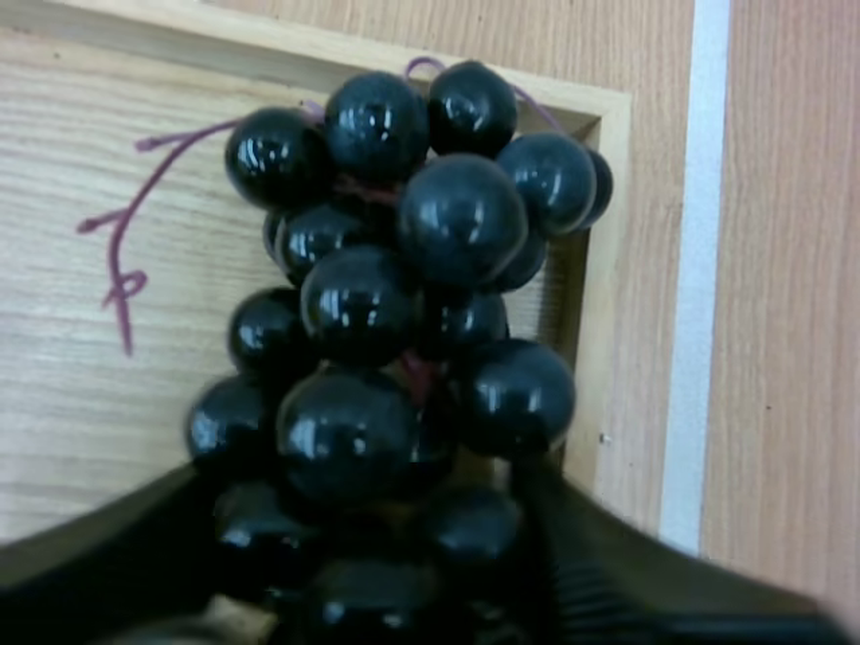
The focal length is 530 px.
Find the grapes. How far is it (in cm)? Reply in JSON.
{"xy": [403, 309], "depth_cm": 8.5}
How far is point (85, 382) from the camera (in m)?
0.128
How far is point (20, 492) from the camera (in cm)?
12.3
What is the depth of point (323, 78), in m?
0.136
